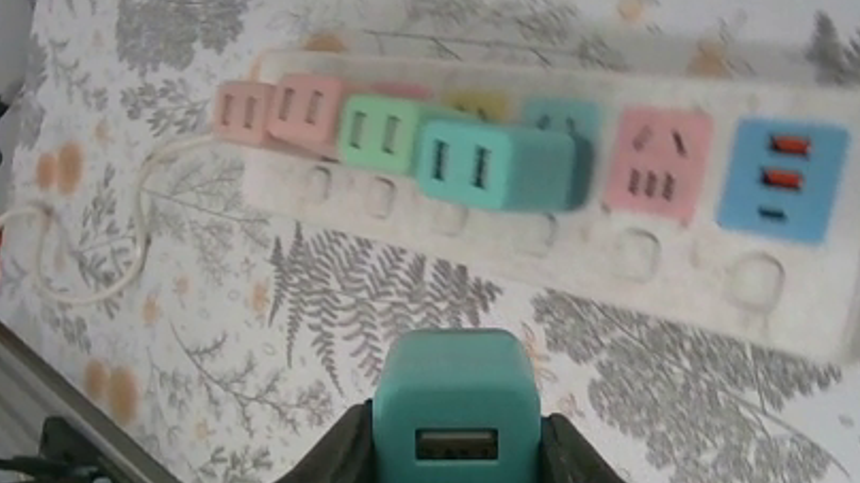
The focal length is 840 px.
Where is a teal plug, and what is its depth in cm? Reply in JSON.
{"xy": [454, 403], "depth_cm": 12.6}
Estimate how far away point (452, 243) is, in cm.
32.9
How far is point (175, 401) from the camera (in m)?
0.517
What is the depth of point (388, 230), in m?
0.353
